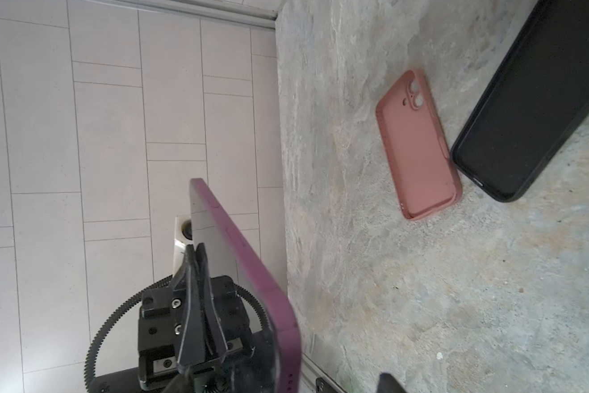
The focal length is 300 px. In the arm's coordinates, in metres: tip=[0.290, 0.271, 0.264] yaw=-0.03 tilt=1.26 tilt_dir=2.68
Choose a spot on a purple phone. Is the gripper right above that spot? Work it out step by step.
Purple phone: pixel (240, 261)
Going straight down, the gripper lands at: (289, 388)
Gap right in the picture ≈ -0.014 m
Gap up in the picture ≈ 0.037 m
Picture right, in the arm's axes = (cos(yaw), sin(yaw)) = (cos(-0.03), sin(-0.03)) = (1.000, -0.030)
Picture up, in the arm's axes = (-sin(yaw), cos(yaw)) = (0.030, 1.000)
Move = gap right × picture right + gap up × picture up = -0.014 × (1.000, -0.030) + 0.037 × (0.030, 1.000) = (-0.013, 0.037) m
Goal = tip + move = (0.290, 0.271) + (-0.013, 0.037) = (0.277, 0.308) m
Distance to move = √((-0.013)² + 0.037²) = 0.039 m
Lined up (within 0.02 m)? 0.039 ≥ 0.02, so no
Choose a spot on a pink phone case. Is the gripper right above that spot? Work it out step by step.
Pink phone case: pixel (425, 177)
Going straight down, the gripper lands at: (289, 388)
Gap right in the picture ≈ -0.170 m (as if seen from straight overhead; perspective puts the point's pixel right of the landing spot)
Gap up in the picture ≈ 0.080 m
Picture right, in the arm's axes = (cos(yaw), sin(yaw)) = (cos(-0.03), sin(-0.03)) = (1.000, -0.030)
Picture up, in the arm's axes = (-sin(yaw), cos(yaw)) = (0.030, 1.000)
Move = gap right × picture right + gap up × picture up = -0.170 × (1.000, -0.030) + 0.080 × (0.030, 1.000) = (-0.168, 0.085) m
Goal = tip + move = (0.290, 0.271) + (-0.168, 0.085) = (0.122, 0.356) m
Distance to move = √((-0.168)² + 0.085²) = 0.188 m
Lined up (within 0.02 m)? 0.188 ≥ 0.02, so no
